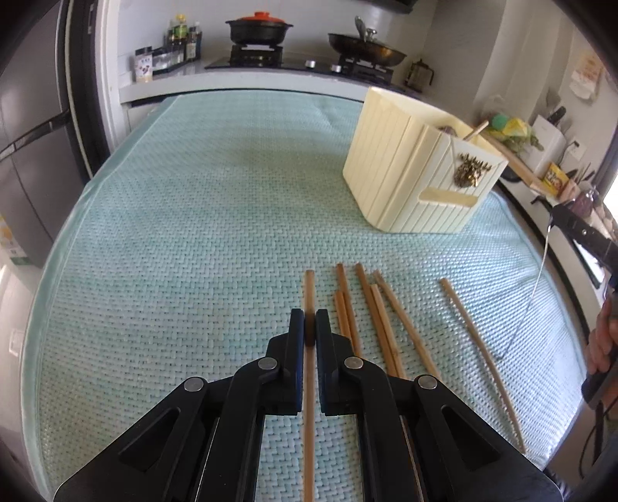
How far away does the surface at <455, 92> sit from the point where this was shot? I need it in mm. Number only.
723
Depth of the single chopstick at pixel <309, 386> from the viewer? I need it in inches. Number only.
4.4
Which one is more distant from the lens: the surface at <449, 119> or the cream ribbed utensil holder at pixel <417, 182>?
surface at <449, 119>
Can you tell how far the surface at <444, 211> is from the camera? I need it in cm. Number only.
23.1
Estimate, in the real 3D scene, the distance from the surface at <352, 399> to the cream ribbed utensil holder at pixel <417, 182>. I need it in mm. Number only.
192
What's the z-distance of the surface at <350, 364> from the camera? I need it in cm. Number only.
7.2
